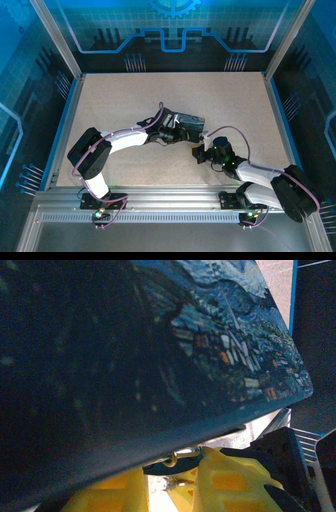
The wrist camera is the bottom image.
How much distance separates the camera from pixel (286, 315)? about 45.2 centimeters
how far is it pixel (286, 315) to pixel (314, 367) about 16.9 centimeters
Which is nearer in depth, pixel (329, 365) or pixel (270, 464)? pixel (270, 464)
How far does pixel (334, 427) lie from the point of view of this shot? about 52.5 centimeters
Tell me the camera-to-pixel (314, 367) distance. about 51.8 centimeters
